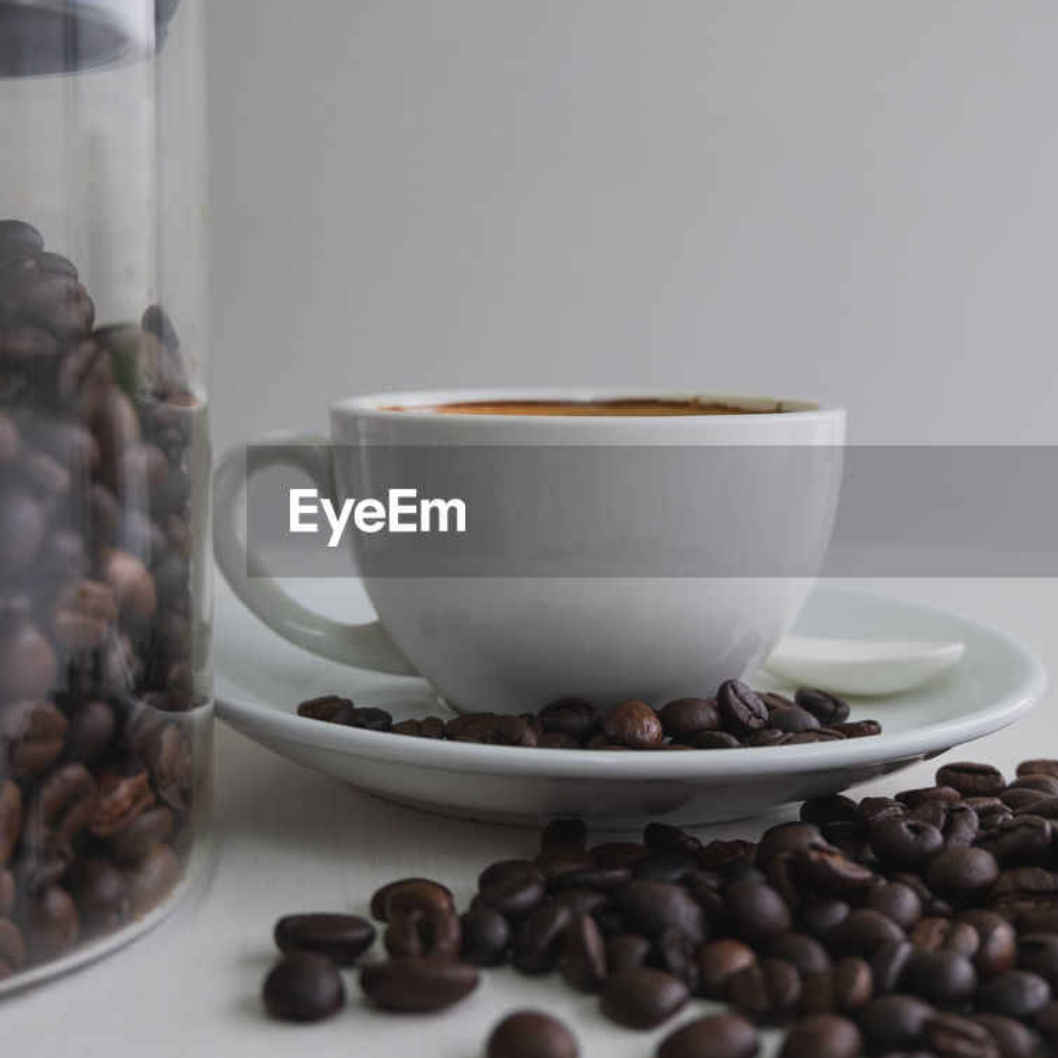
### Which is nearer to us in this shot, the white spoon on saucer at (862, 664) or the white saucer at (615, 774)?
the white saucer

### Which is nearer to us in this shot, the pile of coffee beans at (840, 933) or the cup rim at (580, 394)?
the pile of coffee beans

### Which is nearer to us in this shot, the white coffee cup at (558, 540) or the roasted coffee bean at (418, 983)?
the roasted coffee bean

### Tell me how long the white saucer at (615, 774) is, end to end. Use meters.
~0.124 m

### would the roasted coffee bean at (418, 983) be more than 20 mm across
no

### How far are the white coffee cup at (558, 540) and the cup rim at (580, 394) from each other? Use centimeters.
~7.2 cm

